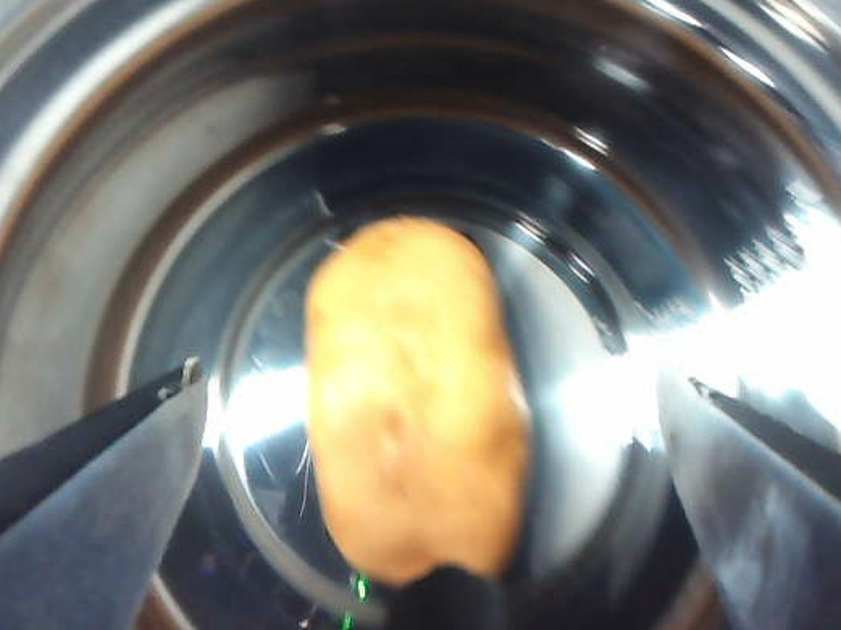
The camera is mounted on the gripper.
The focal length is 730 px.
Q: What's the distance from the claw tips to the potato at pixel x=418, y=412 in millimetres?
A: approximately 44 mm
